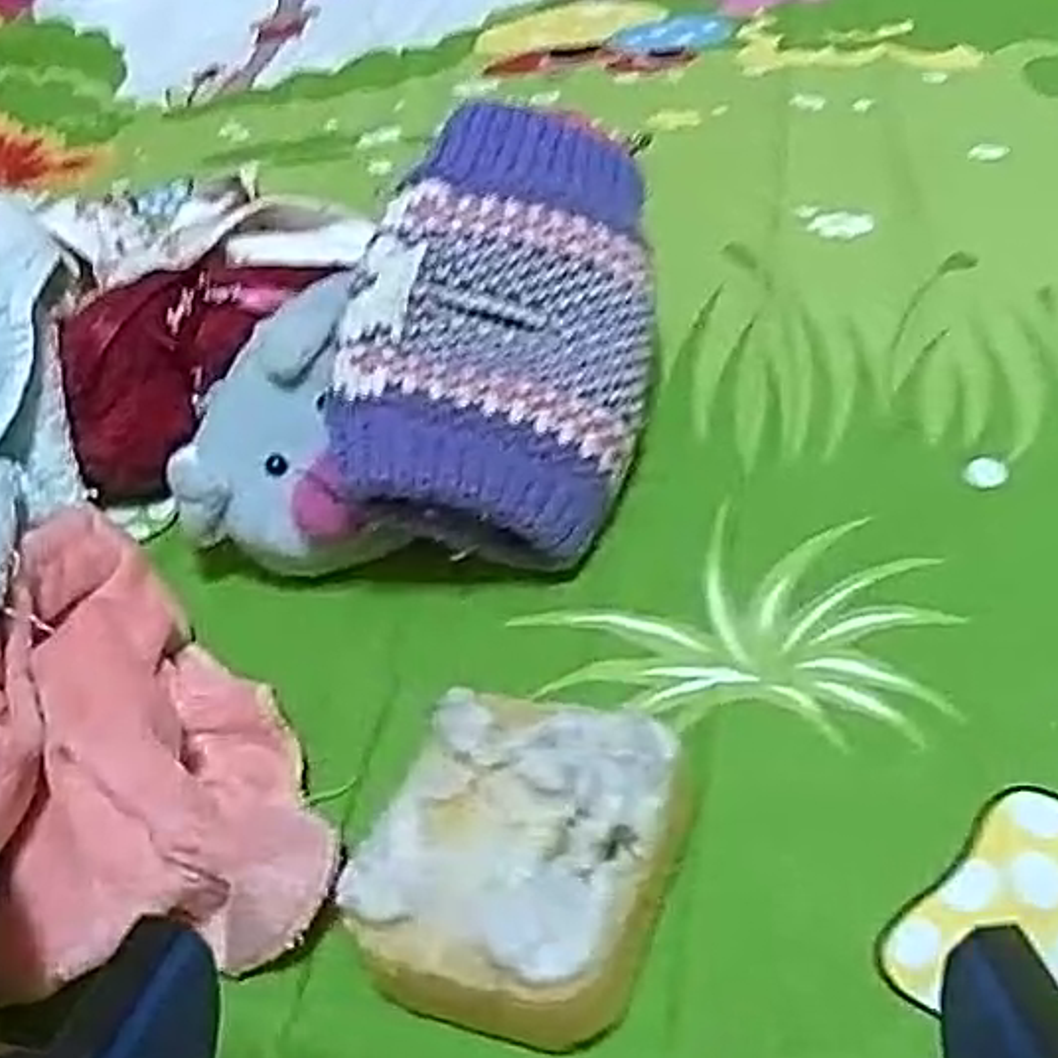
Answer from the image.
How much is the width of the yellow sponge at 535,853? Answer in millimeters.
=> Probably around 57 millimeters.
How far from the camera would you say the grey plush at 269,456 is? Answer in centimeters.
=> I'd say 30.3 centimeters.
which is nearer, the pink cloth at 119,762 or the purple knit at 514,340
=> The pink cloth is closest.
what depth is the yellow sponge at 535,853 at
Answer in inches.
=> Its depth is about 8.7 inches.
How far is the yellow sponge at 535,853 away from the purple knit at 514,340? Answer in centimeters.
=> Roughly 13.6 centimeters.
